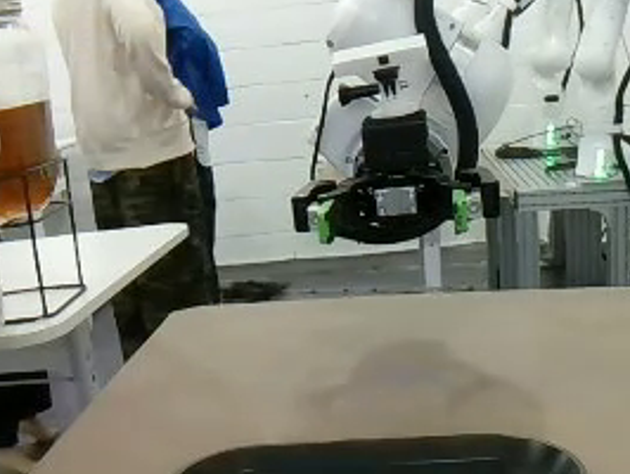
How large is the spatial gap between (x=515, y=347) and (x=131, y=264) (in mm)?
623

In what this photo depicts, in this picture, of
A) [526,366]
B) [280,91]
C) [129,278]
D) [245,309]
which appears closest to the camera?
[526,366]

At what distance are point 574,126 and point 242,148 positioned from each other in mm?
2146

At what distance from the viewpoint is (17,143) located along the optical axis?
93.4cm

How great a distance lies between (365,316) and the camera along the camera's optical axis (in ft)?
2.879

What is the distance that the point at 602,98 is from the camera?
7.894ft

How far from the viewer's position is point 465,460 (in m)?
0.545

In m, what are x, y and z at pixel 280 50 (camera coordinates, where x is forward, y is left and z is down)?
(4.304, 0.183, -0.953)

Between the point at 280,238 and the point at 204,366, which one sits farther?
the point at 280,238

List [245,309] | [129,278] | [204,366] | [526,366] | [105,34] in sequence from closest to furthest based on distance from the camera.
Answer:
[526,366] < [204,366] < [245,309] < [129,278] < [105,34]

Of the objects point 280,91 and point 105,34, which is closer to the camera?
point 105,34

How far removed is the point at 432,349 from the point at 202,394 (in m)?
0.212

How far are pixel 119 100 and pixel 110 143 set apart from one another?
0.401 ft

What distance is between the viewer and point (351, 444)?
56.2 centimetres

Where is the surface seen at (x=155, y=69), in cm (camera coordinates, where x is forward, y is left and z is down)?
(221.7, 42.3, -44.8)

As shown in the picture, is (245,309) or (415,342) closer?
(415,342)

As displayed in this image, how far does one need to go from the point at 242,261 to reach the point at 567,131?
229.7 cm

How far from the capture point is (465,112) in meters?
0.739

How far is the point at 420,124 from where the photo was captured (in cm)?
66.3

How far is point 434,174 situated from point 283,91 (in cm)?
379.3

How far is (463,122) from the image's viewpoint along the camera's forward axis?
0.741 meters

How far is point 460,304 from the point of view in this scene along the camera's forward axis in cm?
89.5

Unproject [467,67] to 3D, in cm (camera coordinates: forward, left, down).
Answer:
(75.9, -13.5, -15.6)
